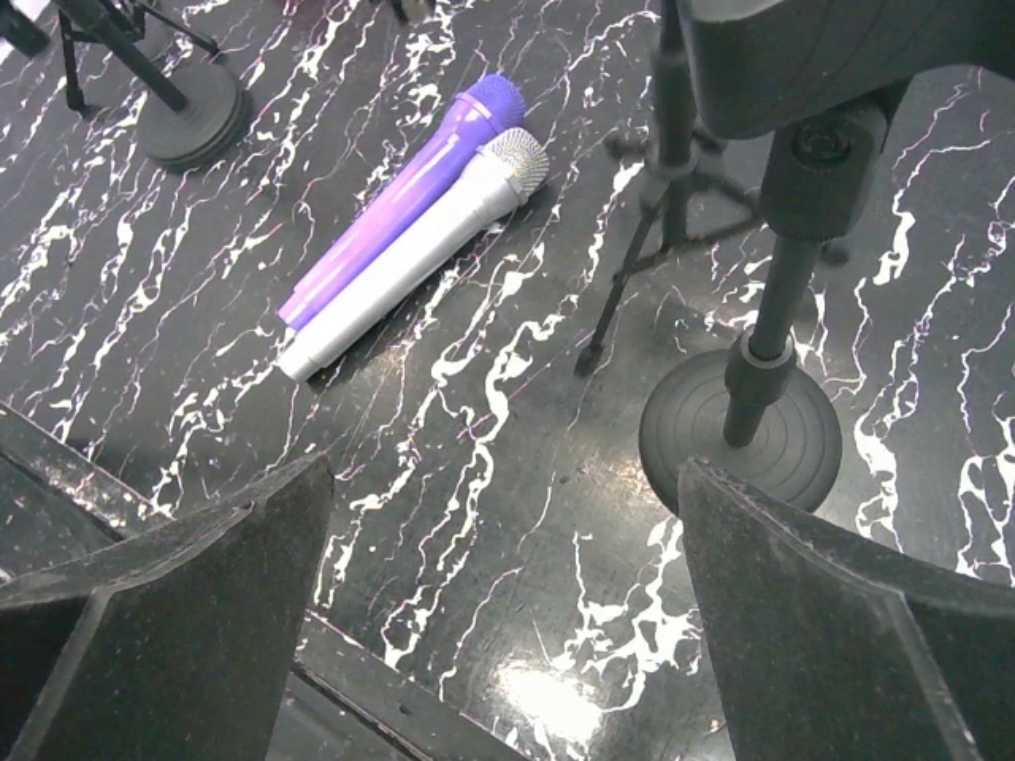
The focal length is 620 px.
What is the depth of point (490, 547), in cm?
37.9
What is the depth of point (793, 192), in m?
0.130
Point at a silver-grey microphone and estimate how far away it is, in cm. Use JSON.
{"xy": [509, 167], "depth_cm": 41.2}
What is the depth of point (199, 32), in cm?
61.4
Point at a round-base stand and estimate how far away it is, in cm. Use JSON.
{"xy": [790, 460], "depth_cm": 33.6}
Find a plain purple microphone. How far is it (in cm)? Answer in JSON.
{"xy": [487, 110], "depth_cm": 43.2}
